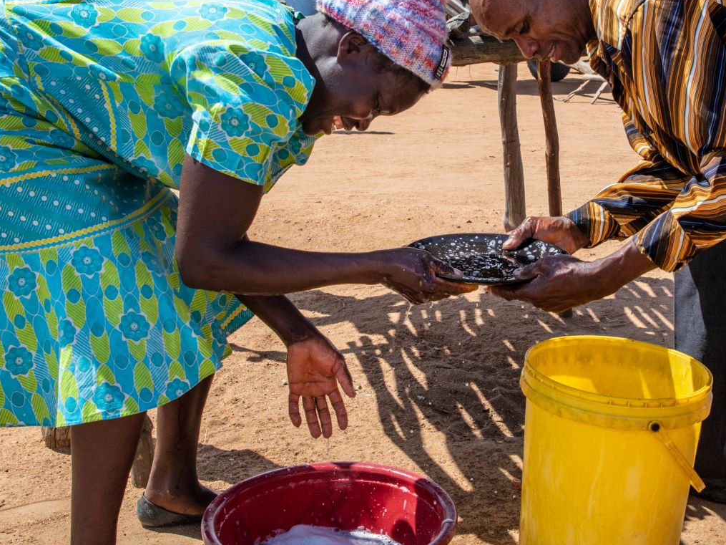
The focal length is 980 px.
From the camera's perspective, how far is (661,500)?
2.17 m

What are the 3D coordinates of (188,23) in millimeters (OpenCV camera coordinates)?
(-323, -465, 1825)

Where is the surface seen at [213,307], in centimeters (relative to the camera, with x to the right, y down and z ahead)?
(-32, 7, 215)

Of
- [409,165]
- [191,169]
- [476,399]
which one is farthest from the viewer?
[409,165]

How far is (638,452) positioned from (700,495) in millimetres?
855

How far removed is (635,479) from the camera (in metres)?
2.14

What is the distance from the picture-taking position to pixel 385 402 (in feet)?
11.4

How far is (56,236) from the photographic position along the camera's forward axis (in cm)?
189

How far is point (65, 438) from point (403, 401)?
1107 mm

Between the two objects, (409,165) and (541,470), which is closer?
(541,470)

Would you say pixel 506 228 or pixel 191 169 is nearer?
pixel 191 169

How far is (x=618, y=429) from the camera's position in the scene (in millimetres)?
2106

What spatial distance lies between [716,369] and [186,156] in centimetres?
160

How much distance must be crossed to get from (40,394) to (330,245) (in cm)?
312

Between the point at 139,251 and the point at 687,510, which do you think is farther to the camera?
the point at 687,510

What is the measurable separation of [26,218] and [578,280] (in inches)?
44.7

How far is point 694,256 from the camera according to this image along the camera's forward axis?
2336 mm

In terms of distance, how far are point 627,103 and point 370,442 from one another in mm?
1554

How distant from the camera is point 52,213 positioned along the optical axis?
188 cm

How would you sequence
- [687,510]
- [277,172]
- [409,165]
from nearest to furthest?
[277,172], [687,510], [409,165]

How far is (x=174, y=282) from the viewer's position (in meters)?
2.02

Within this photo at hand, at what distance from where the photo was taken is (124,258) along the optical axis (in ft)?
6.40

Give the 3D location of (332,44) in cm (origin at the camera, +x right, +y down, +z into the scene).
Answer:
(-6, -45, 189)
